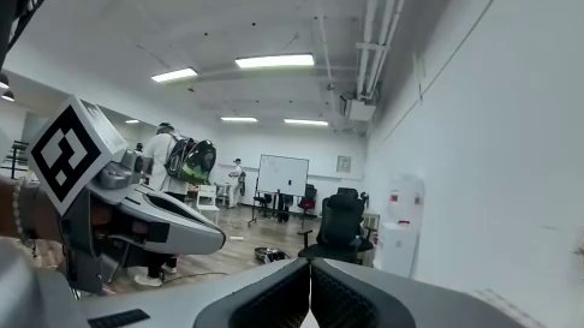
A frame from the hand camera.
the whiteboard span across: 0.79m
the whiteboard observed depth: 4.04m
